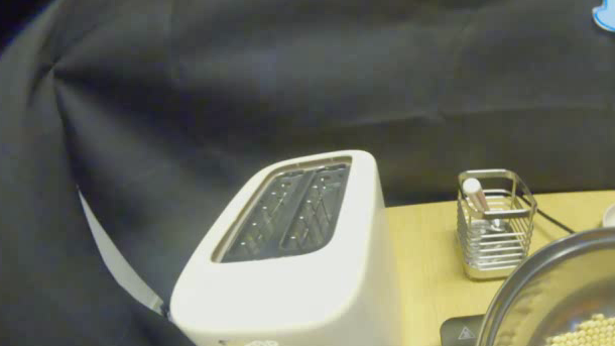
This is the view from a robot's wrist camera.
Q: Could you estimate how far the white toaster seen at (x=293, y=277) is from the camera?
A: ~150 mm
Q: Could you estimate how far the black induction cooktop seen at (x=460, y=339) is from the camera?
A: ~201 mm
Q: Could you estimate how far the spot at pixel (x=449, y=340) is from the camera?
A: ~205 mm
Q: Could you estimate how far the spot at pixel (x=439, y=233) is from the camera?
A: ~423 mm
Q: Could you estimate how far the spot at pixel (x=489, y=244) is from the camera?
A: ~315 mm
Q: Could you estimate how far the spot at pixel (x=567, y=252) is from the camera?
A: ~147 mm
